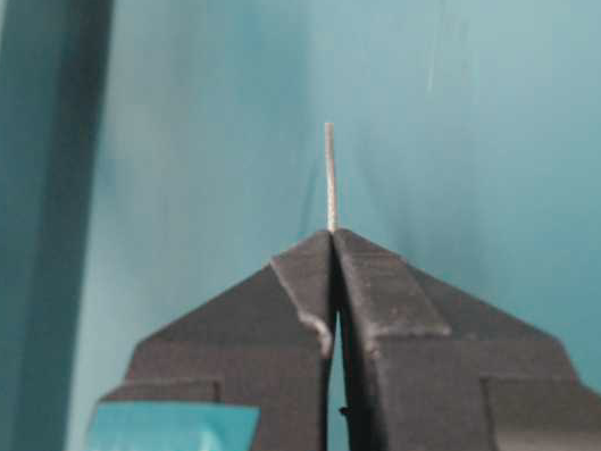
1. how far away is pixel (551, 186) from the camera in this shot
It's 0.208 m away.
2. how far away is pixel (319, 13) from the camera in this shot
It's 0.224 m away.
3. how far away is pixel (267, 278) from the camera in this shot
It's 0.111 m away.
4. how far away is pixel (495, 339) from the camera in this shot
It's 0.085 m away.
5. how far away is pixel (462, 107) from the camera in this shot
It's 0.215 m away.
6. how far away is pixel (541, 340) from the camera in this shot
It's 0.085 m away.
